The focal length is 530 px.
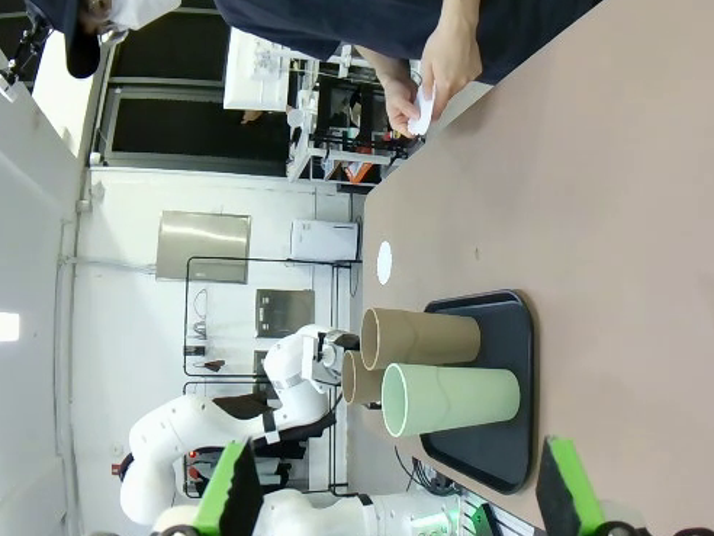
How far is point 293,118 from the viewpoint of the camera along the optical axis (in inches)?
132.58

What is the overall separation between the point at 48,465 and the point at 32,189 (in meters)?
2.154

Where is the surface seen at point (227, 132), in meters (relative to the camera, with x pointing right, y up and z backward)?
(-1.225, 1.285, -4.730)

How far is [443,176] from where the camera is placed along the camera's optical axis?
2.905ft

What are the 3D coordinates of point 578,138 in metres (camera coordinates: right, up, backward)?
(0.246, 0.148, -0.536)

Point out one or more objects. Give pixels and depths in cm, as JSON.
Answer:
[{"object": "cups", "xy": [460, 400], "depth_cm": 58.7}]

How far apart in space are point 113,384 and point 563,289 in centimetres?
441.5

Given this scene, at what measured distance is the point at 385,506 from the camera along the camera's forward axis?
106.0cm

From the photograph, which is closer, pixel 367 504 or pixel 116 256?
pixel 367 504

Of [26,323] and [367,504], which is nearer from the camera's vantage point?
[367,504]

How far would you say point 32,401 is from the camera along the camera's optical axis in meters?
3.308

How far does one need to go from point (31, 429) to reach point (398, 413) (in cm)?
376.4

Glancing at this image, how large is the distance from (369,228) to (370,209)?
48 mm

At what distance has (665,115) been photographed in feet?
1.340

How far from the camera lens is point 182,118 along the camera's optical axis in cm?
465.6

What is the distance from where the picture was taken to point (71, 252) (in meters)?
4.142

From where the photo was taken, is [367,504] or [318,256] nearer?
[367,504]

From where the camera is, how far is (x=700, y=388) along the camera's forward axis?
357mm
